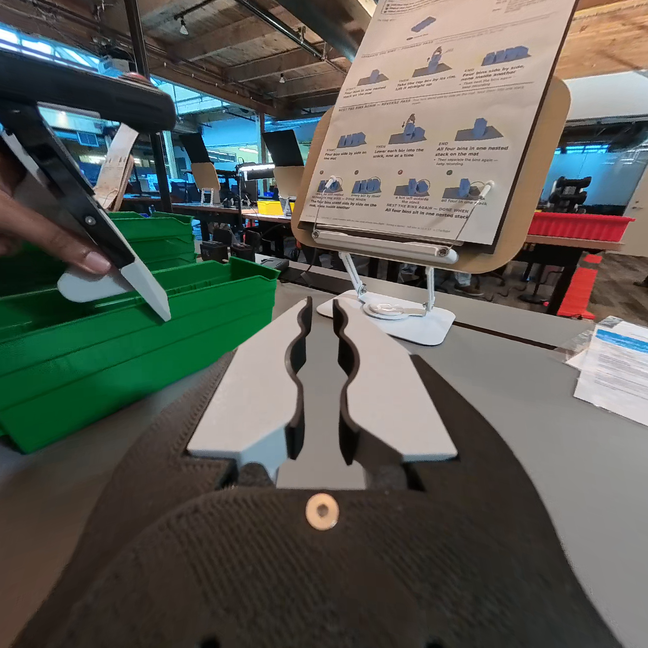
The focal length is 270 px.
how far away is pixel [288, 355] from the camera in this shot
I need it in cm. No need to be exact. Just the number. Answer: 9
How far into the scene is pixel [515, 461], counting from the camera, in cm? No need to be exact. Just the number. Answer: 6
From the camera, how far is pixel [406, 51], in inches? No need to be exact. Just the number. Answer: 16
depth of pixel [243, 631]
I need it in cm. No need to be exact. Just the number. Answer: 4
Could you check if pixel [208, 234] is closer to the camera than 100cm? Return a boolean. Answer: false
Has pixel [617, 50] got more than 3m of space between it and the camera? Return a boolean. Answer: true
